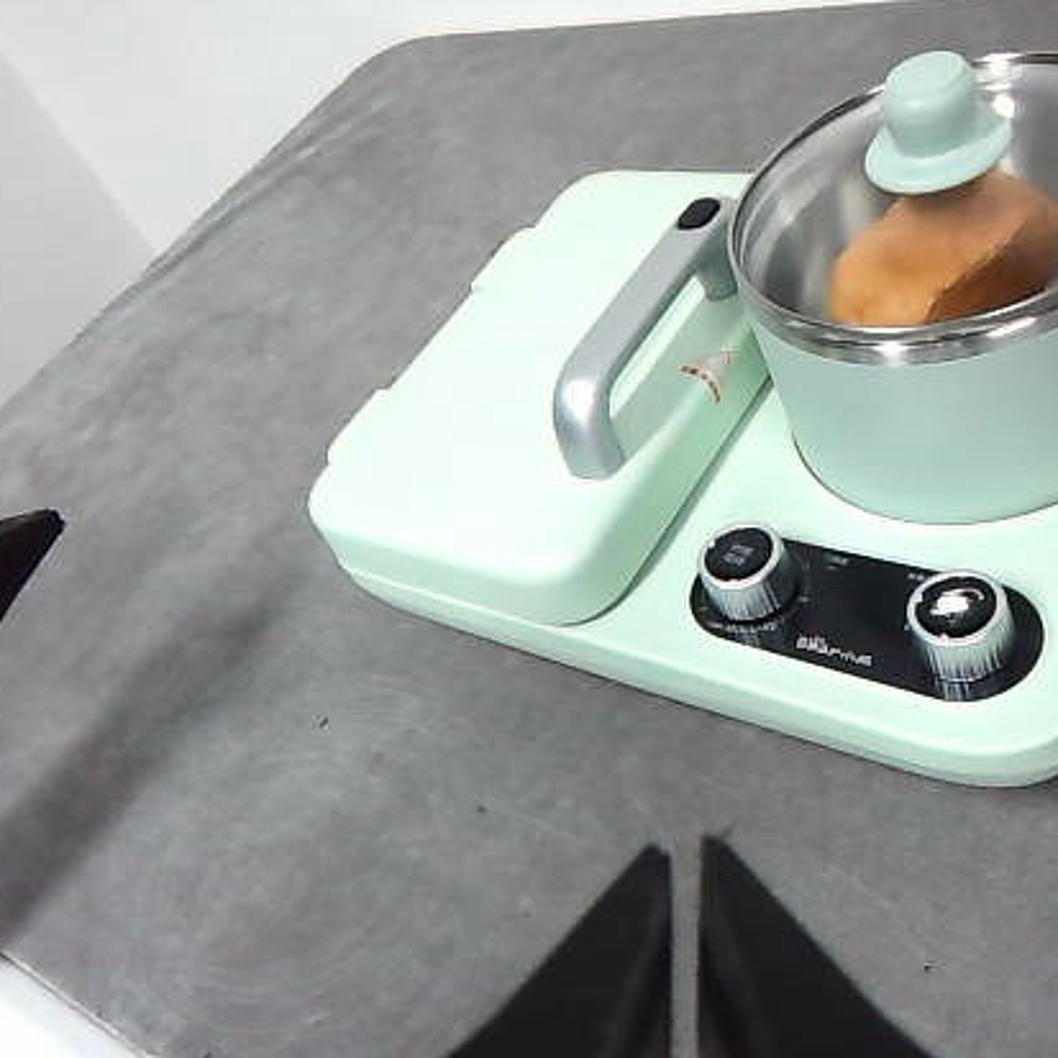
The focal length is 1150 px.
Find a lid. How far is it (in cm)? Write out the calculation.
Location: (941, 149)
Edge pixels: (959, 65), (959, 357)
Size in pixels = 357 - 65 = 292 px
Real size ≈ 9.5 cm
Depth = focal length · real size / size in pixels = 1150 · 9.5 / 292 = 37.4 cm
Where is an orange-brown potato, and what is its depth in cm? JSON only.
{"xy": [946, 252], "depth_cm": 40.0}
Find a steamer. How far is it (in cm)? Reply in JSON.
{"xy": [979, 380], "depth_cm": 37.1}
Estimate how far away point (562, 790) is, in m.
0.48
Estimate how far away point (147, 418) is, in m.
0.78
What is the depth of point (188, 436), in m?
0.75
